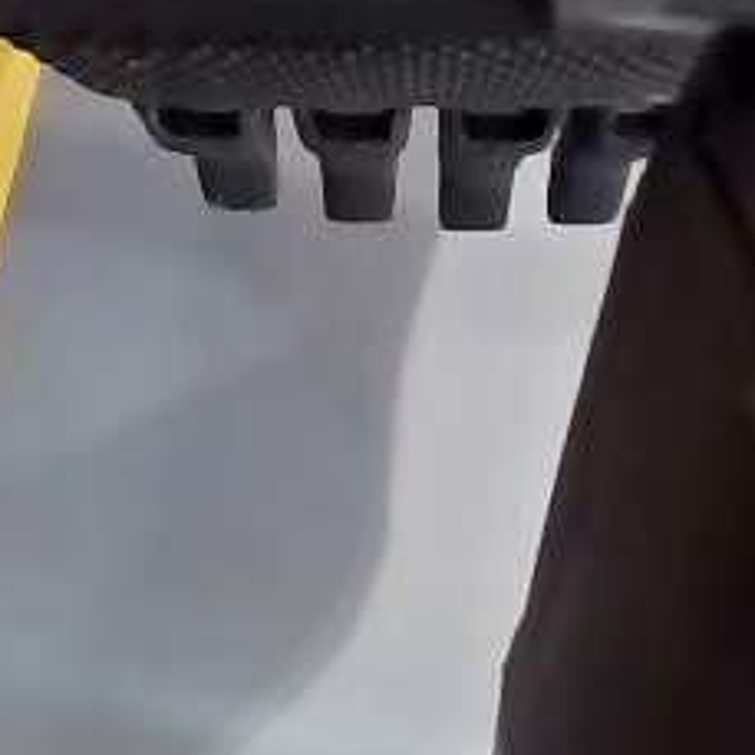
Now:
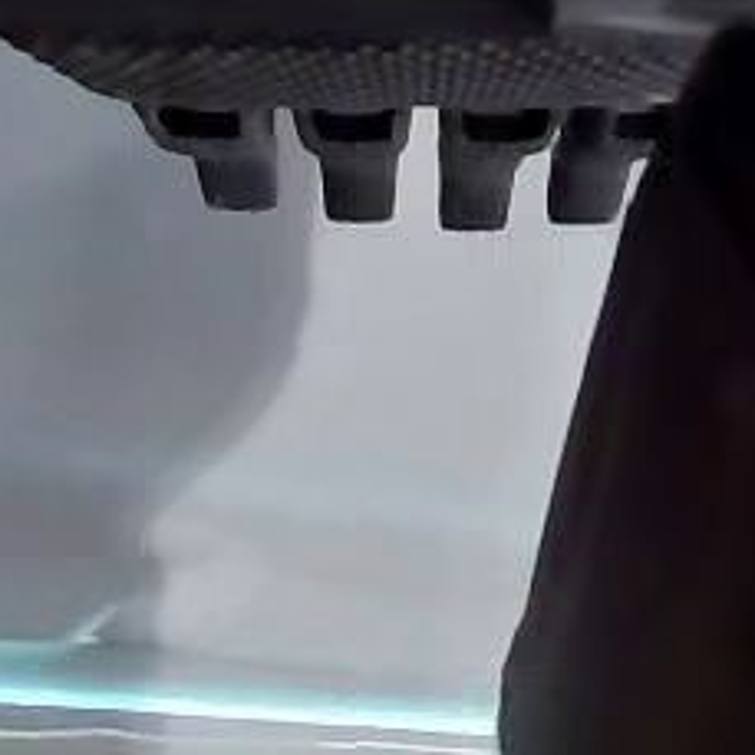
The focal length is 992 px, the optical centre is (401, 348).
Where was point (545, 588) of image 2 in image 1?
on the gripper
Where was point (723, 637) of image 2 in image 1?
on the gripper
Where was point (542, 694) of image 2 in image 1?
on the gripper
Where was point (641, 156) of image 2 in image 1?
on the gripper
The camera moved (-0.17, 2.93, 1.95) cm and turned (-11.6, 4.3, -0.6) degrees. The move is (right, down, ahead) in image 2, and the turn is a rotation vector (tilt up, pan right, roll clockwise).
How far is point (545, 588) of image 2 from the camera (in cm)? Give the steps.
Match in image 1: it moves with the camera, so can't triangulate
Estimated depth ~ 6.9 cm
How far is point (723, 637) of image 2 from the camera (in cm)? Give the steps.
Match in image 1: it moves with the camera, so can't triangulate
Estimated depth ~ 5.4 cm
